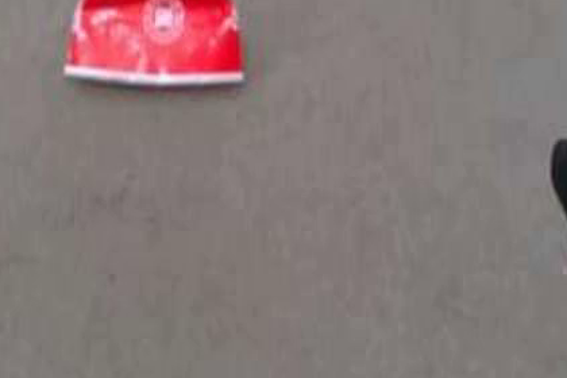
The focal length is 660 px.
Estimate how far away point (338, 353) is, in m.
0.45
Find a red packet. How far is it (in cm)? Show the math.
Position in the image: (157, 22)
Endpoints: (79, 5), (236, 15)
Size in the image = √((236 - 79)² + (15 - 5)²) = 157 px
True size ≈ 14.9 cm
Depth = focal length × true size / size in the image = 660 × 14.9 / 157 = 62.6 cm
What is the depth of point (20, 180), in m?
0.53
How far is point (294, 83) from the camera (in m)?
0.60
